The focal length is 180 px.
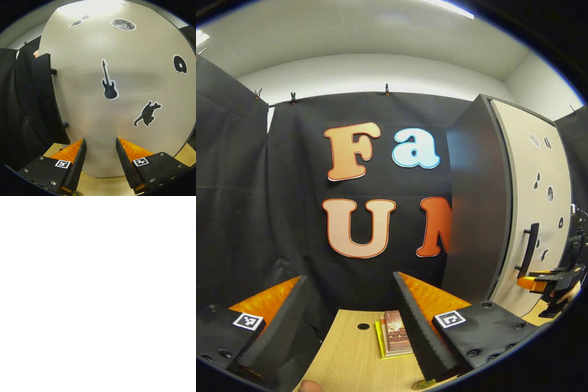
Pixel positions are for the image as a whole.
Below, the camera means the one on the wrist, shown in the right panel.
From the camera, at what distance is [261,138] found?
0.628m

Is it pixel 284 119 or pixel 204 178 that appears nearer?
pixel 204 178

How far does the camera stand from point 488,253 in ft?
1.259

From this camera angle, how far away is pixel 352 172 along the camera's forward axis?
2.570ft

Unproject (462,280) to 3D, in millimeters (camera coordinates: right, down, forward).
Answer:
(257, 314, 492)

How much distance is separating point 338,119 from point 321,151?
0.752 ft

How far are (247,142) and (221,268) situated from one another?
0.611 metres

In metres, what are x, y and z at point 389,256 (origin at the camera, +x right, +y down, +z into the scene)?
(-0.003, 0.316, 0.753)

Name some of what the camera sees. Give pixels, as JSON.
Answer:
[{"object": "pale wood worktop", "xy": [350, 354]}, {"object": "sticker-covered cabinet", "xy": [537, 206]}]

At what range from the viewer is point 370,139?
818mm

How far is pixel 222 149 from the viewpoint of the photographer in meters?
0.376

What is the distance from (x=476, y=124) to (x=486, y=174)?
16.6cm

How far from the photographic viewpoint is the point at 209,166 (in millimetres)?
317

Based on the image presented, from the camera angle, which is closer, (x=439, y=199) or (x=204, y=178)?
(x=204, y=178)

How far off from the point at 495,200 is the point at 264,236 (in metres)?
0.870

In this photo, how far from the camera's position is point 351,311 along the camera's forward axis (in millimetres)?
713

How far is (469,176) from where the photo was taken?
0.517 metres

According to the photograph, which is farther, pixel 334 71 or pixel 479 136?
pixel 334 71
